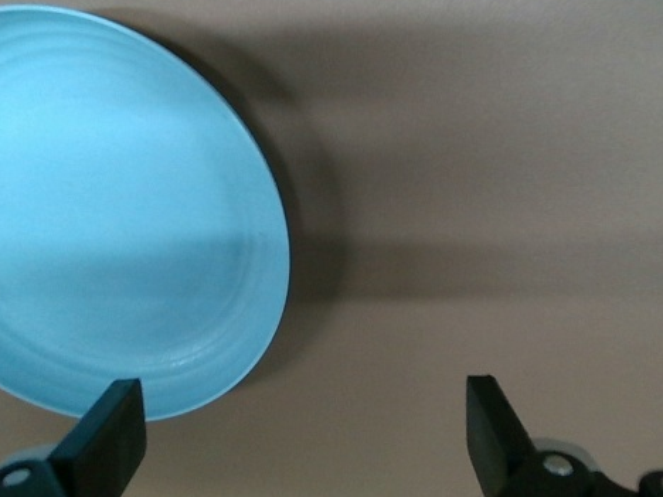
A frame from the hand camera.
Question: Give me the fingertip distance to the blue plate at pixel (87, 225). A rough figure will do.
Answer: approx. 15 centimeters

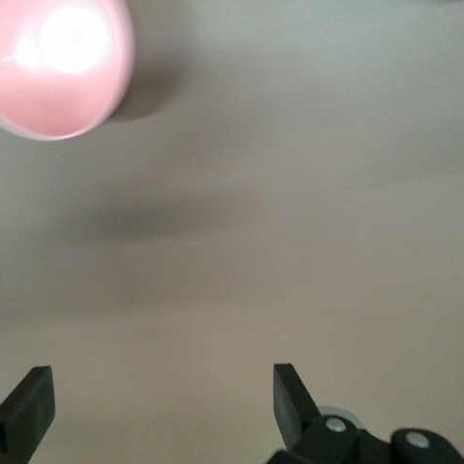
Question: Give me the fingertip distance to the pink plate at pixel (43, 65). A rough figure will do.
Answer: approx. 28 centimeters

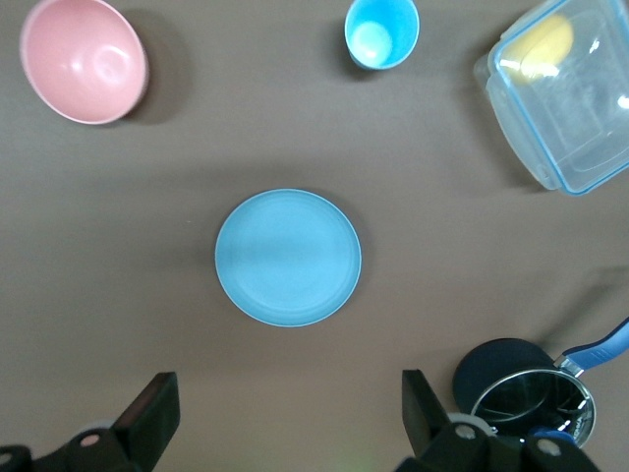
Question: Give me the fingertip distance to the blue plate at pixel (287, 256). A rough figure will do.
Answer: approx. 38 centimeters

